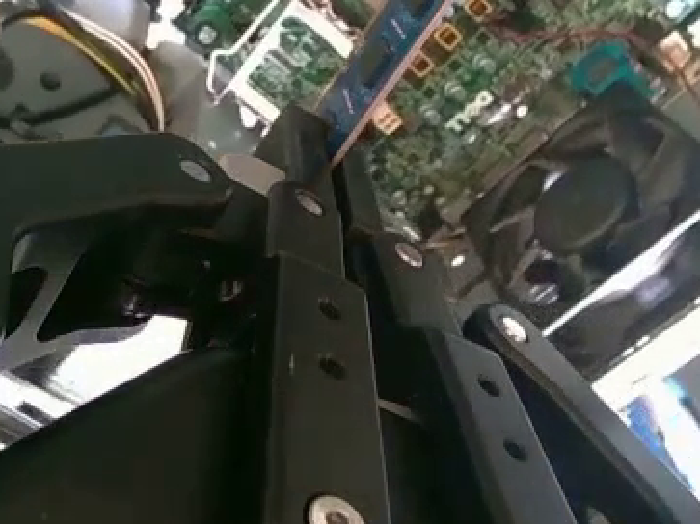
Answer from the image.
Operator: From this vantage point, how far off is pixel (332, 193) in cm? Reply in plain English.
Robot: The depth of pixel (332, 193) is 12.6 centimetres.
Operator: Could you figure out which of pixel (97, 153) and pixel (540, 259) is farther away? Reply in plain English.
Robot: Out of pixel (97, 153) and pixel (540, 259), the one further from the camera is pixel (540, 259).
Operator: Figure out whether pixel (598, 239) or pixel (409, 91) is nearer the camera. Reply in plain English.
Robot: Comparing pixel (409, 91) and pixel (598, 239), the smaller distance from the camera belongs to pixel (598, 239).
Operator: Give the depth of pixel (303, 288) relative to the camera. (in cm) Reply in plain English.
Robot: Pixel (303, 288) lies at roughly 9.3 centimetres from the camera.
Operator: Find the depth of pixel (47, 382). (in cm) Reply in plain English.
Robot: The distance from the camera to pixel (47, 382) is 26.1 centimetres.
